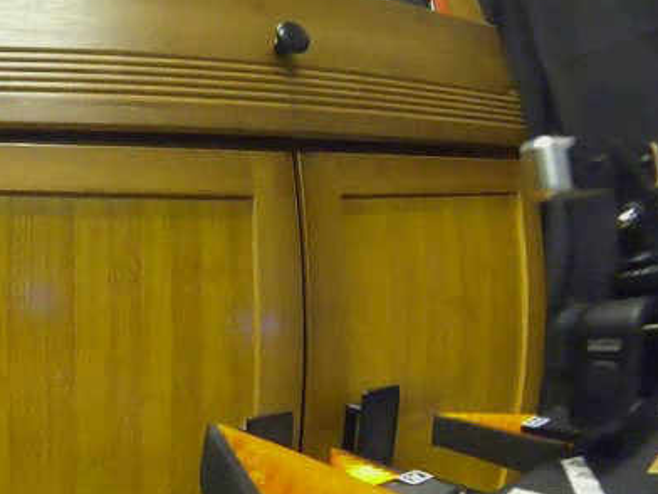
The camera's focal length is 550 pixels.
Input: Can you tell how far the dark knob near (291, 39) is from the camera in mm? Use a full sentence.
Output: Seen from the camera, the dark knob near (291, 39) lies at a depth of 346 mm.
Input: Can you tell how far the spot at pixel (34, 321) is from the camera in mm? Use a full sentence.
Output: Seen from the camera, the spot at pixel (34, 321) lies at a depth of 259 mm.
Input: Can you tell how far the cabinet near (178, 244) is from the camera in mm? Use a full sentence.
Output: Seen from the camera, the cabinet near (178, 244) lies at a depth of 309 mm.
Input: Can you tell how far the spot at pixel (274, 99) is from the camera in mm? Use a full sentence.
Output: Seen from the camera, the spot at pixel (274, 99) lies at a depth of 348 mm.
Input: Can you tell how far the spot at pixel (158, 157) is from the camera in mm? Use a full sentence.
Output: Seen from the camera, the spot at pixel (158, 157) lies at a depth of 302 mm.
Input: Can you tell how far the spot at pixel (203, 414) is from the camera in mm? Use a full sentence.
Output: Seen from the camera, the spot at pixel (203, 414) lies at a depth of 315 mm.
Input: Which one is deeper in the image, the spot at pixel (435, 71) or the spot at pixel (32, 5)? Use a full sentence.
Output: Of the spot at pixel (32, 5) and the spot at pixel (435, 71), the more distant from the viewpoint is the spot at pixel (435, 71).
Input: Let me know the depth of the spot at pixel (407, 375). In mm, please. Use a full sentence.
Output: From the viewpoint of this photo, the spot at pixel (407, 375) is 407 mm away.
